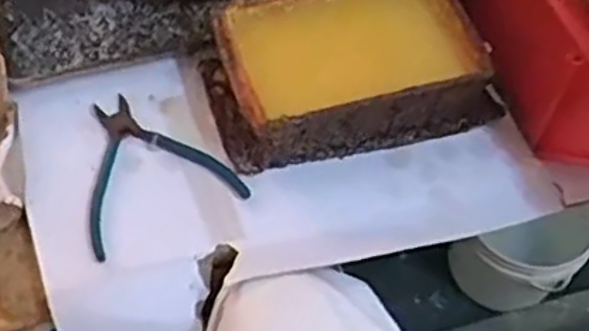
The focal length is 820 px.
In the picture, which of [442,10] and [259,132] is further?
[442,10]

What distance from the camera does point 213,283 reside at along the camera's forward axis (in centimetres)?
62.5

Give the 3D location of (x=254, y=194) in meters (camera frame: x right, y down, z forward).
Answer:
(-0.032, 0.023, 0.641)

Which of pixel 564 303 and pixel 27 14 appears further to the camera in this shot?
pixel 564 303

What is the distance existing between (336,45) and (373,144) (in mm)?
88

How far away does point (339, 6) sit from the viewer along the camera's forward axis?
0.69 m

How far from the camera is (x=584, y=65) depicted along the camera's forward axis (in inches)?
23.44

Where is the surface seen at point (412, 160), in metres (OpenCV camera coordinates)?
(0.097, -0.004, 0.674)

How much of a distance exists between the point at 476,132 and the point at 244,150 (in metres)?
0.20

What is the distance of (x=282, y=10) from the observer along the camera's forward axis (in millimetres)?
674

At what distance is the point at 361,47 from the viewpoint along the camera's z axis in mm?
683

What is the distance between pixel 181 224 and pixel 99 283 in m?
0.08

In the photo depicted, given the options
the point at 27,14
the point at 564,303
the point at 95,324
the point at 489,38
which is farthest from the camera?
the point at 564,303

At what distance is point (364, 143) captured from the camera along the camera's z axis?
674 millimetres

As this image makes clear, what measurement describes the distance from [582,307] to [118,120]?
3.008 ft

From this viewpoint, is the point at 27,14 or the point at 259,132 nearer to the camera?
the point at 259,132

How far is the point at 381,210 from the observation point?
2.134 ft

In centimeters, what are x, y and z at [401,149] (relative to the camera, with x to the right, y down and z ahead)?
(8.8, -1.3, 67.8)

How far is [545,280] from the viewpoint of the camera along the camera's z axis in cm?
131.3

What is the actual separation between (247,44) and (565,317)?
0.88 meters

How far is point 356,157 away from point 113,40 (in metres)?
0.24

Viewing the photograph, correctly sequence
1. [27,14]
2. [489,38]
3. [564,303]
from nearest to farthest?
[489,38], [27,14], [564,303]

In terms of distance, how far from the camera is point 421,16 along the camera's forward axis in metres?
0.69
